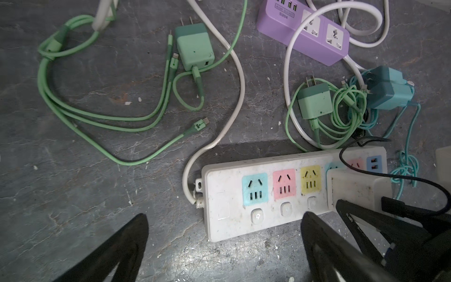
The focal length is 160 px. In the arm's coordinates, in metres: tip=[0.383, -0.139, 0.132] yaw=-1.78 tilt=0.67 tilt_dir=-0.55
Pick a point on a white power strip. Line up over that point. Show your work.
White power strip: at (260, 194)
Going straight down, the gripper lands at: (203, 195)
Gap right in the image ≈ 0.069 m
Gap up in the image ≈ -0.003 m
Image right, in the arm's axes = (cos(yaw), sin(yaw)) = (cos(-1.78), sin(-1.78)) = (-0.208, -0.978)
Image up, in the arm's axes = (-sin(yaw), cos(yaw)) = (0.978, -0.208)
Move = gap right × image right + gap up × image up = 0.069 × (-0.208, -0.978) + (-0.003) × (0.978, -0.208) = (-0.017, -0.067) m
Target = tip + move = (0.383, -0.139) + (-0.017, -0.067) = (0.366, -0.206) m
Length of the move = √((-0.017)² + (-0.067)²) = 0.069 m
Lined up to begin with (within 0.02 m)? 0.069 ≥ 0.02, so no
